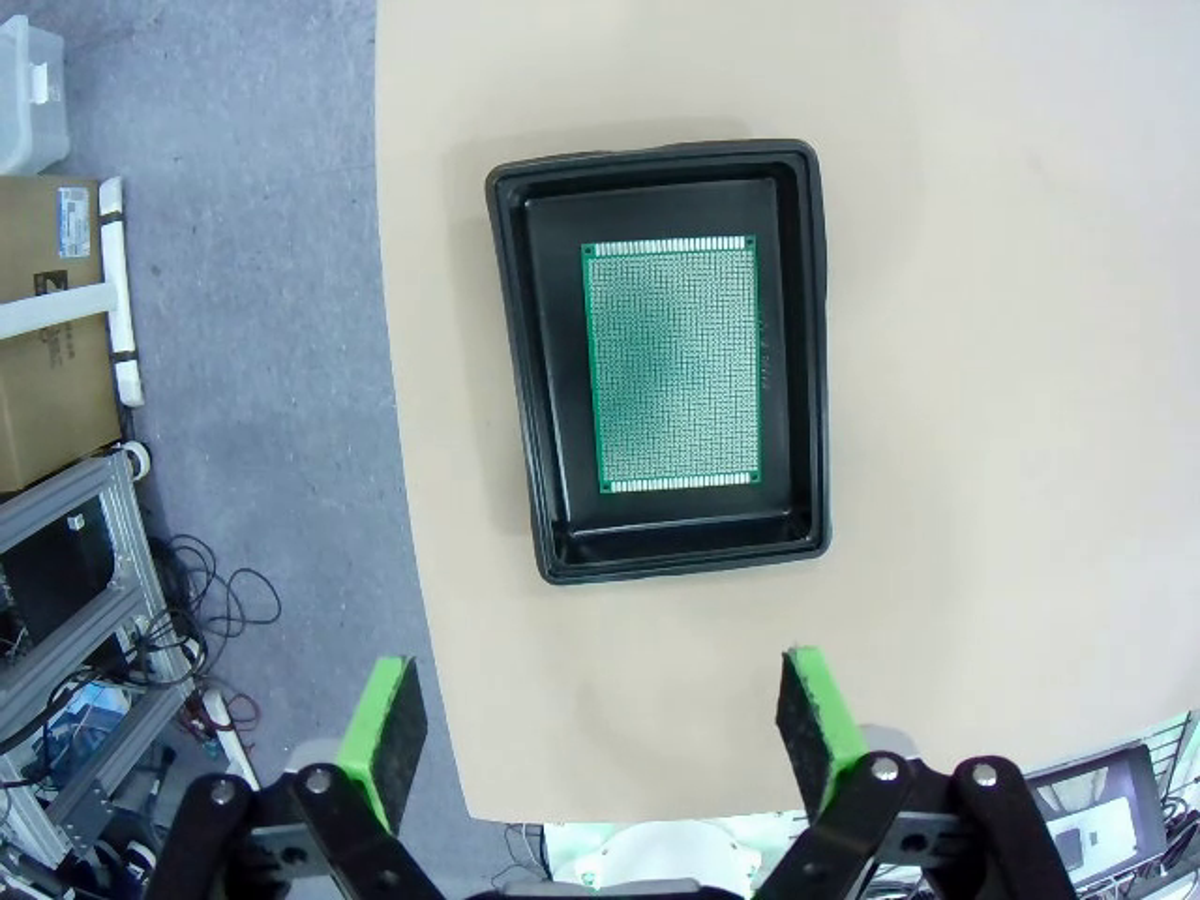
Out of the pale green gridded board at (672, 304) and the shallow black rectangular plastic tray at (555, 205), which is the smaller object in actual size?
=> pale green gridded board
what move in the camera's directions, left/right, up/down and forward/back, gets the shallow black rectangular plastic tray at (555, 205) to where the pale green gridded board at (672, 304) is? (Unit: centimetres) No need to be exact.
=> right: 5, down: 4, forward: 1
